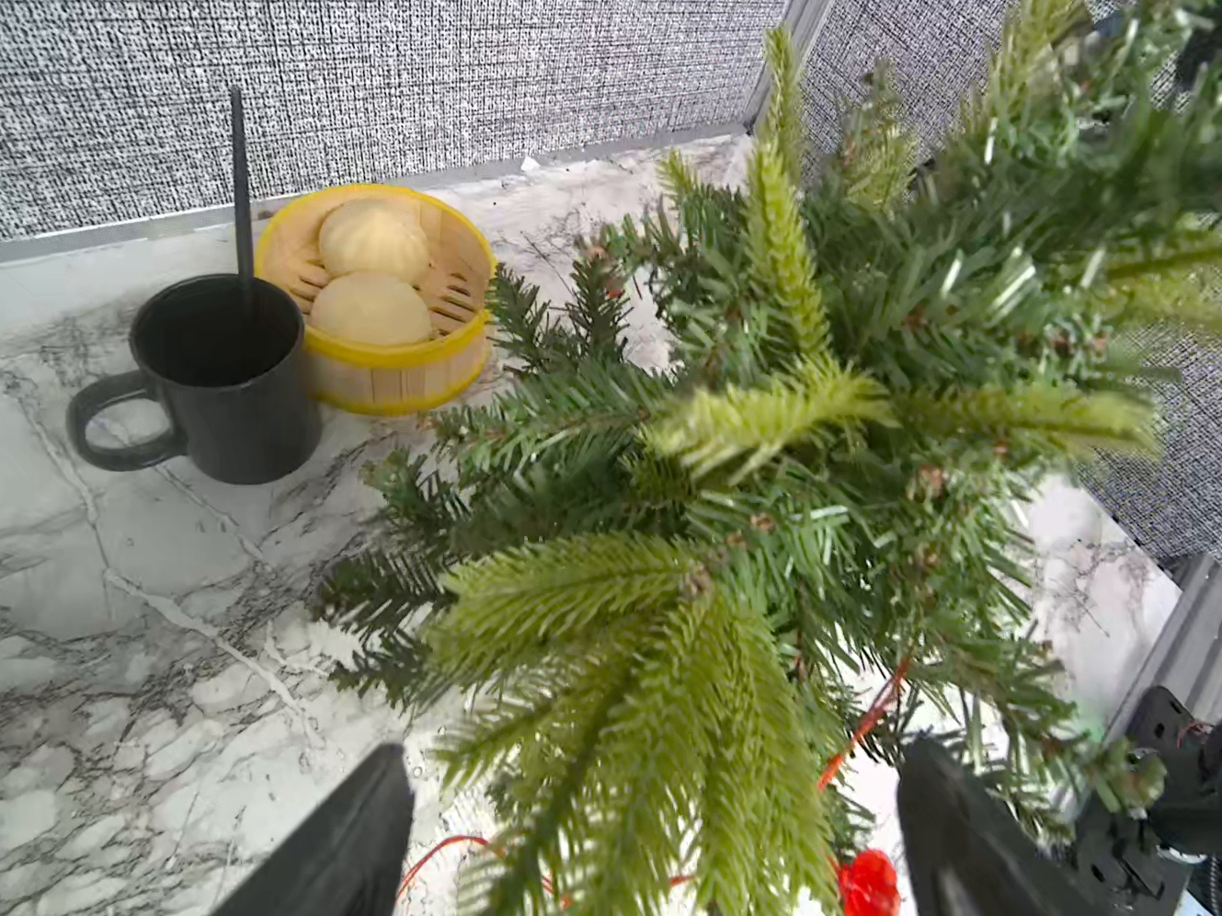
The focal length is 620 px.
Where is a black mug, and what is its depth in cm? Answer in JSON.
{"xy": [215, 339], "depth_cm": 36.5}
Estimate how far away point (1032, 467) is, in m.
0.142
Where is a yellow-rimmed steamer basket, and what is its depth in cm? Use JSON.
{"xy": [369, 378], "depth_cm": 41.1}
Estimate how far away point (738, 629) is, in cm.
16.4
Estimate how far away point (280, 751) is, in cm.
32.3
